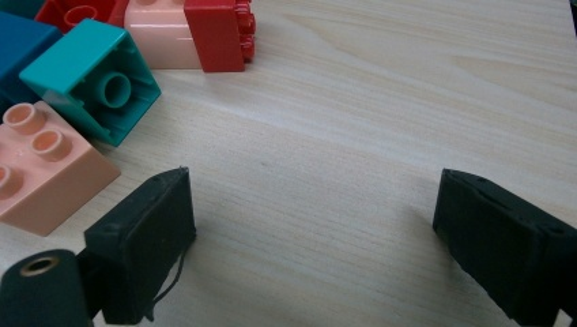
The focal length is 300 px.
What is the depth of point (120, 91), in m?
0.114
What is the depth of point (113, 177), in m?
0.110
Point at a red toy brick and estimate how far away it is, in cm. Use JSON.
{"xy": [221, 18], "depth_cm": 11.3}
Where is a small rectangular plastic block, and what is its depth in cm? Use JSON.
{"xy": [89, 76], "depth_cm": 9.9}
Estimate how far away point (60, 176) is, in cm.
9.2
